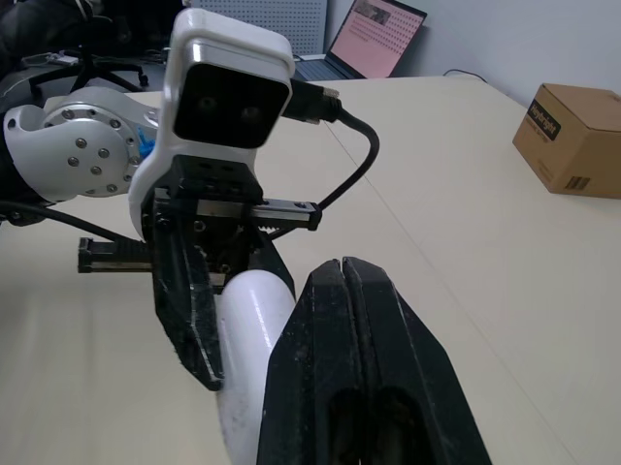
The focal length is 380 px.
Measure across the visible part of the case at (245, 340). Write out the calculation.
True size: about 4.5 cm
Edges: (223, 434), (263, 270)
Size in the image = sqrt((263 - 223)^2 + (434 - 270)^2) = 169 px
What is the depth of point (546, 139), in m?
0.500
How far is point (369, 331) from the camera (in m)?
0.065
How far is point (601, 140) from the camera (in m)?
0.436
